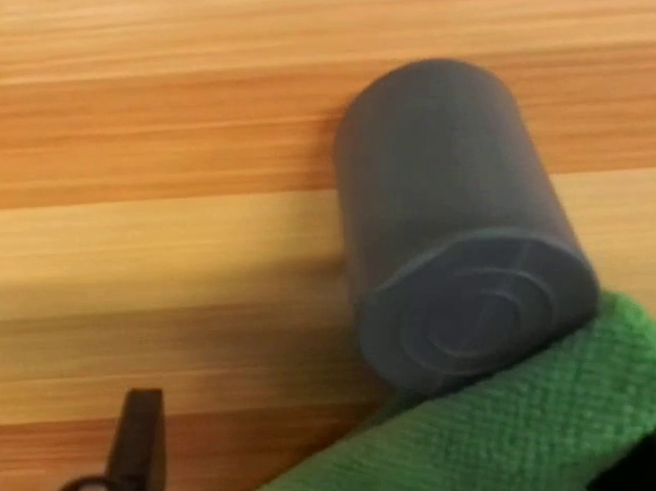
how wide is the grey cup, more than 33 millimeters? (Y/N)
Y

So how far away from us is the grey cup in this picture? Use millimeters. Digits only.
141

